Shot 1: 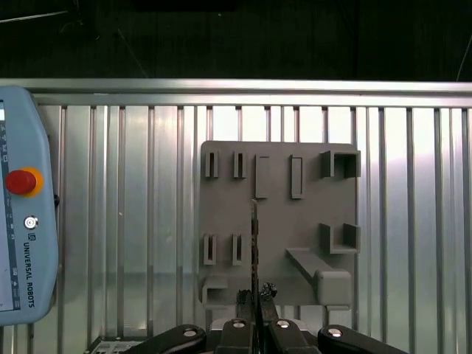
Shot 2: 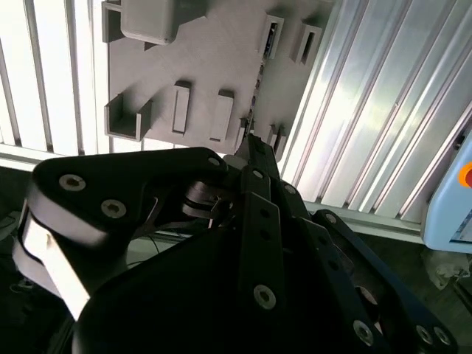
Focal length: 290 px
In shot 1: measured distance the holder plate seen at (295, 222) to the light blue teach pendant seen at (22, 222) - 0.344 meters
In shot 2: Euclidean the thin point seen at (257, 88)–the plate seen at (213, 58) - 0.055 meters
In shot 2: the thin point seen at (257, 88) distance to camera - 0.313 meters
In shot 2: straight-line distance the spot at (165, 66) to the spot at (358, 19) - 0.198 meters
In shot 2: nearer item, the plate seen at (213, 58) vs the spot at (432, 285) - the plate seen at (213, 58)
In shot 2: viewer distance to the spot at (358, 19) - 0.280 meters
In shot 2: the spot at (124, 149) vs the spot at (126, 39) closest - the spot at (126, 39)
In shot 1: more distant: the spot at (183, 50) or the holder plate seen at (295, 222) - the spot at (183, 50)
